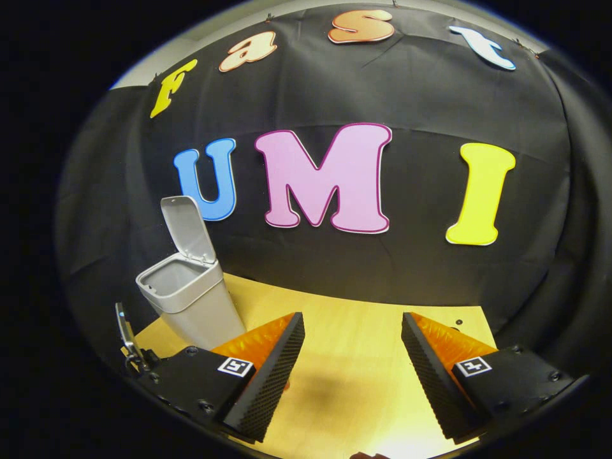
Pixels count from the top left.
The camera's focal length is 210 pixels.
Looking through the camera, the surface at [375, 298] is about 0.68 m away.
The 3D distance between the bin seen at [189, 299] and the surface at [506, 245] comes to 0.90 m.
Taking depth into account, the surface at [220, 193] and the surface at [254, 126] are 0.32 m apart.
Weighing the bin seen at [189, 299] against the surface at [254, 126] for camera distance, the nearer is the bin seen at [189, 299].
